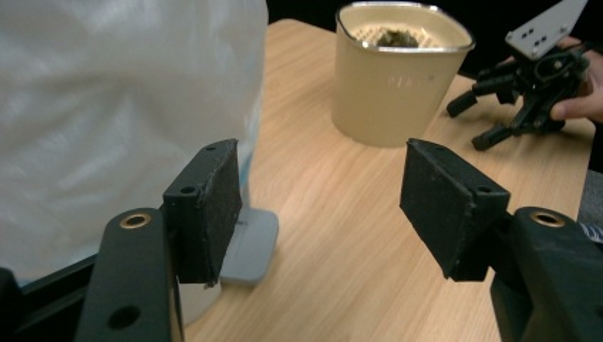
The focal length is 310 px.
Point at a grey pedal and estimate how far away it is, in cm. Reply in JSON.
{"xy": [249, 247], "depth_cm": 25.7}
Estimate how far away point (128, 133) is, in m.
0.106
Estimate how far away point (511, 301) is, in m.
0.068
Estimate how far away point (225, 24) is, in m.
0.127
